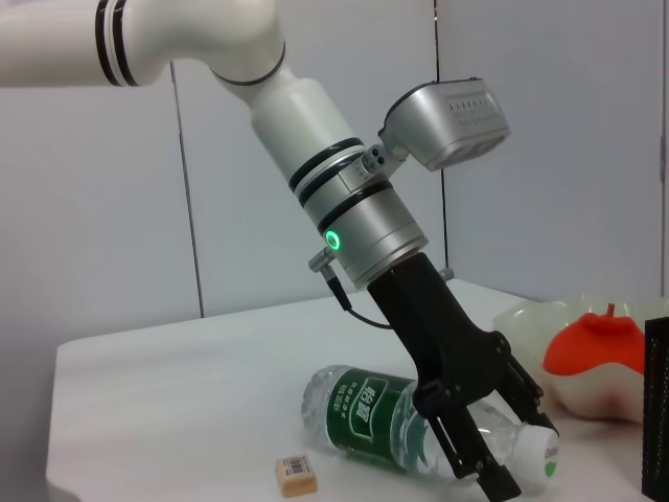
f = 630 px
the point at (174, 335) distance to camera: 829 mm
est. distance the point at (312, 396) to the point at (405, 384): 71 mm
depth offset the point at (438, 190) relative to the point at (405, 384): 577 mm
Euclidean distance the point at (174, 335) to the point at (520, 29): 592 mm
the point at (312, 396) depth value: 465 mm
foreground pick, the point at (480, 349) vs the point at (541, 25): The point at (480, 349)
